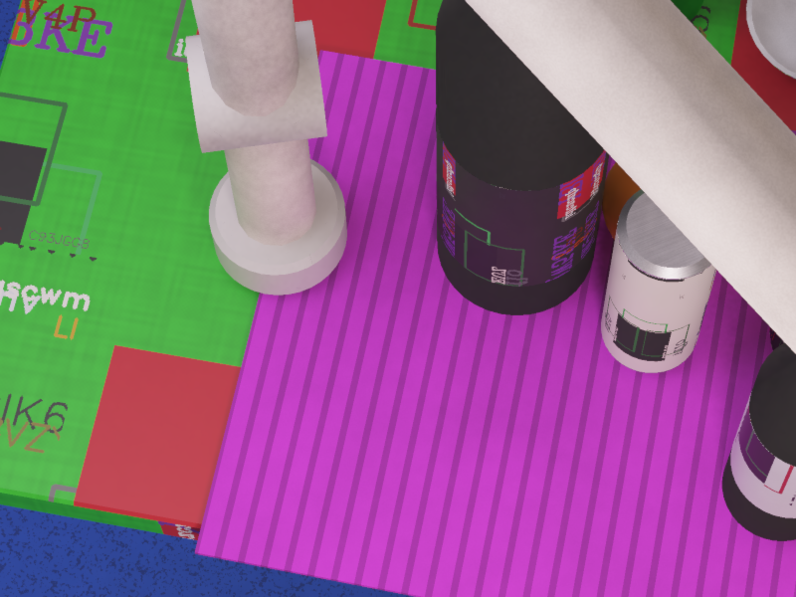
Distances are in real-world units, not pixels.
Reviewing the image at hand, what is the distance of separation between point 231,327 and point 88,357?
0.08m

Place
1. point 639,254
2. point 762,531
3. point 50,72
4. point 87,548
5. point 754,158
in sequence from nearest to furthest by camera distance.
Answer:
point 754,158 → point 639,254 → point 762,531 → point 50,72 → point 87,548

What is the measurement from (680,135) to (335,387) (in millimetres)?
586

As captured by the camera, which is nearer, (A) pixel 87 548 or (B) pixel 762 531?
(B) pixel 762 531

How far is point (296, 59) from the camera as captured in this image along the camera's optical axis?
103.7 cm

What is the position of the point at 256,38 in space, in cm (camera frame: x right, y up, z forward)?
(-6.1, 11.3, 96.3)

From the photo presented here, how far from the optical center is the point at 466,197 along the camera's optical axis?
1112mm

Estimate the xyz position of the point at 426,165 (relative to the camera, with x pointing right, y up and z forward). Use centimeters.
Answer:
(1.6, 7.5, 126.0)

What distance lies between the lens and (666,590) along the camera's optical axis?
3.802 ft

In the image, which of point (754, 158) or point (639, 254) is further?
point (639, 254)

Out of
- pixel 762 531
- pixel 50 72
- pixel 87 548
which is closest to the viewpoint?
pixel 762 531

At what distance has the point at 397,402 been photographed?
1.20 metres

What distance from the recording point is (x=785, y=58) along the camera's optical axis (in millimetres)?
1279

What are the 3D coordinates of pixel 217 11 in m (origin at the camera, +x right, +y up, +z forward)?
(-0.076, 0.120, 0.933)

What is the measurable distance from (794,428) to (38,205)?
462 mm

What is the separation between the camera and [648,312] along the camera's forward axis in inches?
44.48

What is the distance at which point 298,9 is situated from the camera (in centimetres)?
130.5

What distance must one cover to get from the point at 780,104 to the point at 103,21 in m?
0.40

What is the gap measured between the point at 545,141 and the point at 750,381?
24.1 centimetres

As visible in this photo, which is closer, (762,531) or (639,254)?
(639,254)

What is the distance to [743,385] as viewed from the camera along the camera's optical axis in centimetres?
120.3

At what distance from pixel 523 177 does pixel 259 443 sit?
231mm

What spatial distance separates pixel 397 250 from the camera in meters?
1.24
